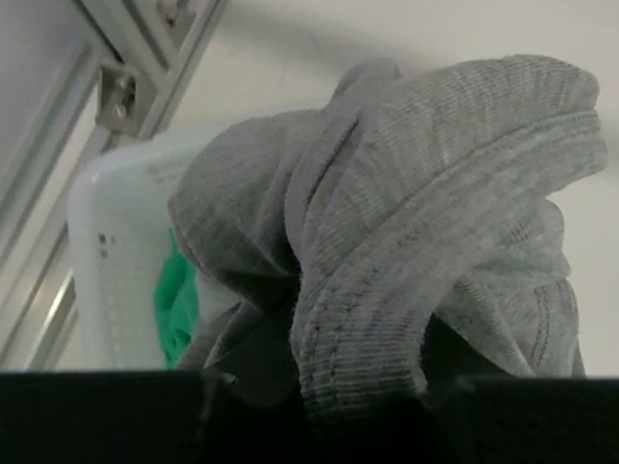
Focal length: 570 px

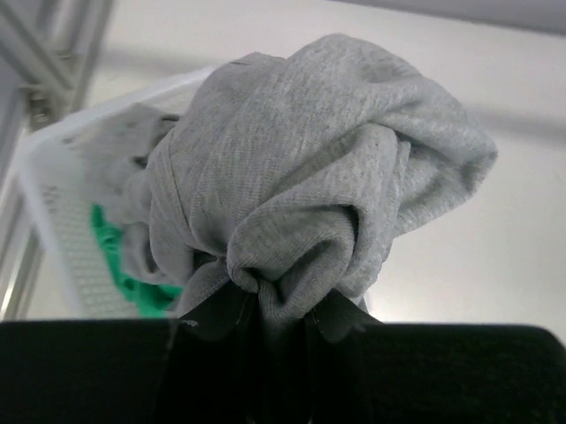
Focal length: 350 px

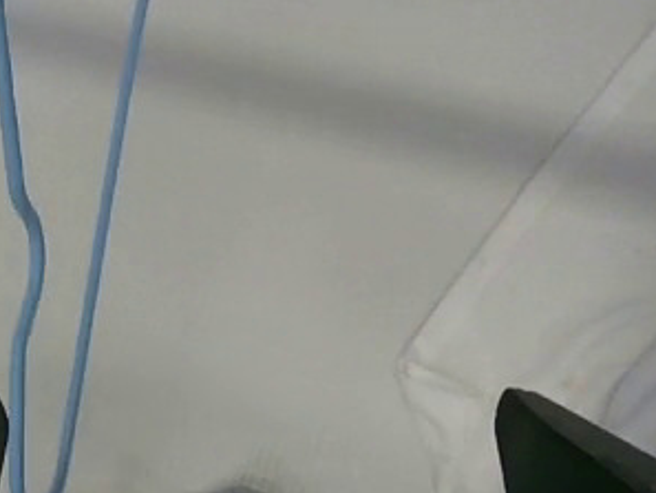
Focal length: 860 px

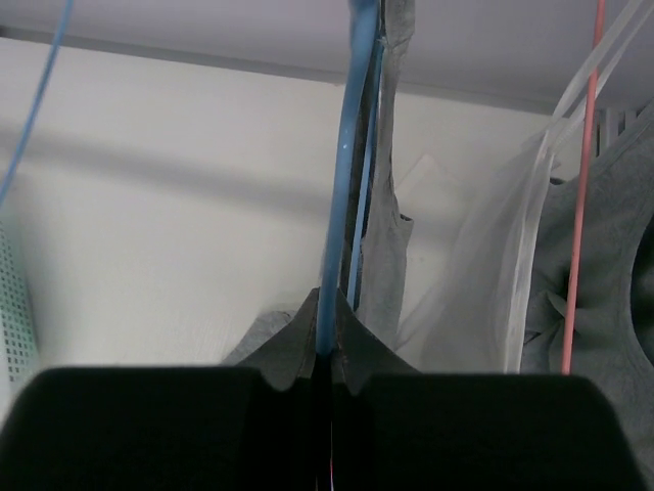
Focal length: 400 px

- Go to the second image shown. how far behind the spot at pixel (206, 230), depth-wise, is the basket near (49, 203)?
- It's 0.235 m deeper.
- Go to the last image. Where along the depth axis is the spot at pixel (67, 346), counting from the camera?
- That's 0.519 m.
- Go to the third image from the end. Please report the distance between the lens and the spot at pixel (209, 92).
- Looks like 0.142 m.
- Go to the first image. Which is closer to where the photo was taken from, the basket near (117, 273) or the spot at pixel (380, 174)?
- The spot at pixel (380, 174) is nearer.
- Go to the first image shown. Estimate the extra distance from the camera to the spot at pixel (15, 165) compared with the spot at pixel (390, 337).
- By about 0.448 m.
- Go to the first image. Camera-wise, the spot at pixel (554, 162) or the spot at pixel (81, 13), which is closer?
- Pretty sure it's the spot at pixel (554, 162).
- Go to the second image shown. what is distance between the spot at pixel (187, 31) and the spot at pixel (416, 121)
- Roughly 0.545 m.
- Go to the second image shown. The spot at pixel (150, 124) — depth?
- I'd say 0.369 m.
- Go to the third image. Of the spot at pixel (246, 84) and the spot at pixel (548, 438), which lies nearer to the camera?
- It looks like the spot at pixel (548, 438) is nearer.
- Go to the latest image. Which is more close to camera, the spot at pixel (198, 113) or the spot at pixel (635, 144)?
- Should be the spot at pixel (635, 144).
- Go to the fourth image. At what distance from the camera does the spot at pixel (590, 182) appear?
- It's roughly 0.326 m from the lens.
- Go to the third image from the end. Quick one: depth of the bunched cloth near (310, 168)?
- The bunched cloth near (310, 168) sits about 0.105 m away.
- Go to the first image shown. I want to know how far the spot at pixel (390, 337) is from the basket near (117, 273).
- I get 0.339 m.
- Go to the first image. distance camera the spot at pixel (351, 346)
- Close to 0.075 m.
